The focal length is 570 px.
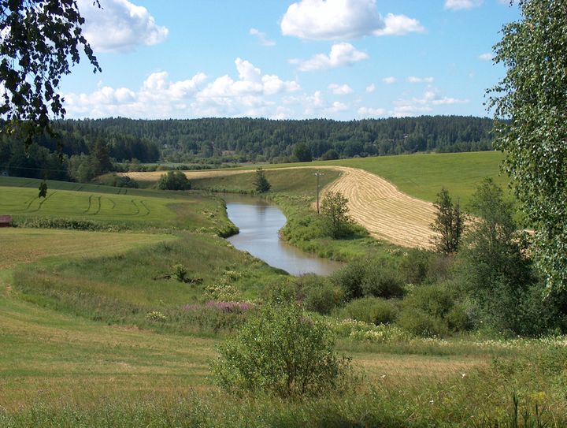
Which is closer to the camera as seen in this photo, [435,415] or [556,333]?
[435,415]

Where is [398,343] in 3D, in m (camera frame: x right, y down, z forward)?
(4.05, 4.57, 20.09)

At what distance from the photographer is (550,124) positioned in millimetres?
9750

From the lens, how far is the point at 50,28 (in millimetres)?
5879

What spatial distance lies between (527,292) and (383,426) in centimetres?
1898

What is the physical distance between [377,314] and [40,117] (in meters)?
21.4

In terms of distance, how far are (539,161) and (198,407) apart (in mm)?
7239

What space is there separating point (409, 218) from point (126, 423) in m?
55.3

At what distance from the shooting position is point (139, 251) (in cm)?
3812

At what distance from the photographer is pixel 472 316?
2562 centimetres

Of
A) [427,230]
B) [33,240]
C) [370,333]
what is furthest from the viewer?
[427,230]

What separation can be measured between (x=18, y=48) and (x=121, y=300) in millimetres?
22457

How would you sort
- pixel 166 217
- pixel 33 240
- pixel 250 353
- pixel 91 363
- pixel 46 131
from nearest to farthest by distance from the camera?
pixel 46 131 < pixel 250 353 < pixel 91 363 < pixel 33 240 < pixel 166 217

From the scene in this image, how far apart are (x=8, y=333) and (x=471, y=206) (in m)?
20.8

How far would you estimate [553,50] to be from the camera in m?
10.0

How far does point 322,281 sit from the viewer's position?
31984mm

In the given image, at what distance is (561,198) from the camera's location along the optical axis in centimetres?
1031

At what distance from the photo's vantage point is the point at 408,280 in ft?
116

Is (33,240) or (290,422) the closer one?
(290,422)

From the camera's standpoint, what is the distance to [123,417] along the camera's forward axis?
7.25 meters

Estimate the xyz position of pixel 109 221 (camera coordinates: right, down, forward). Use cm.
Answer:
(-1747, 79, 5688)

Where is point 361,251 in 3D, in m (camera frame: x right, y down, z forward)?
(6.47, 3.09, 47.38)
